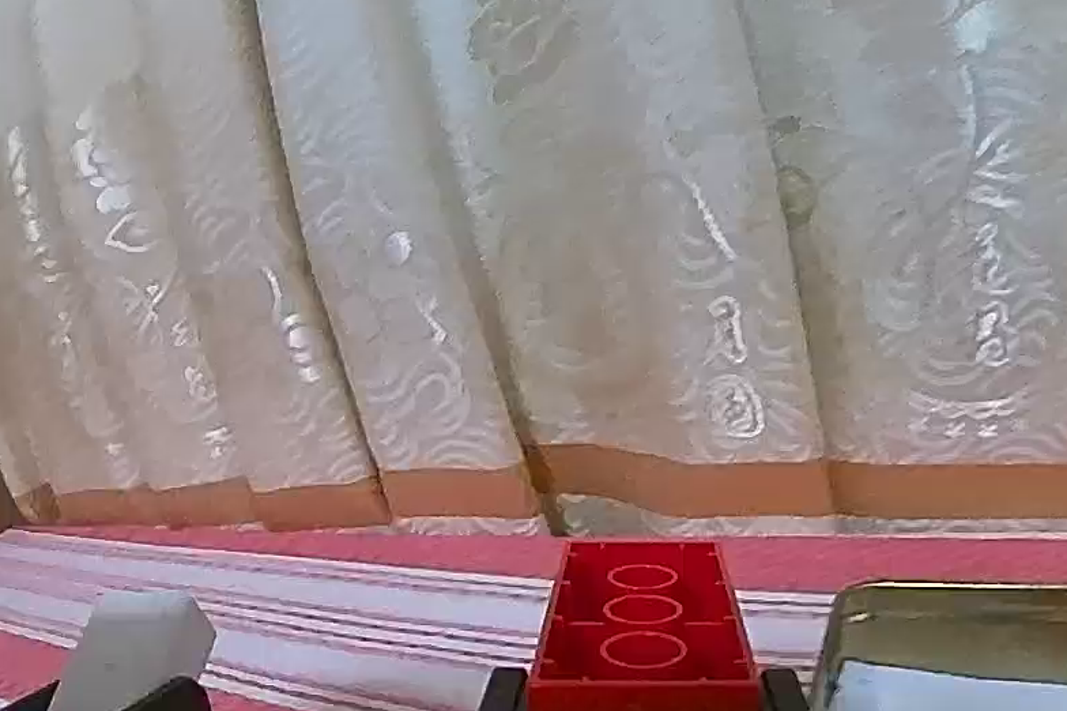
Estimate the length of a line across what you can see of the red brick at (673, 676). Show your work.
Physical span: about 3.3 cm
Endpoints: (528, 676), (758, 676)
Span in pixels = 758 - 528 = 230 px
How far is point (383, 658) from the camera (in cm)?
34.3
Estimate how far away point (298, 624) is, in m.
0.376
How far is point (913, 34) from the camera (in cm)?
30.3
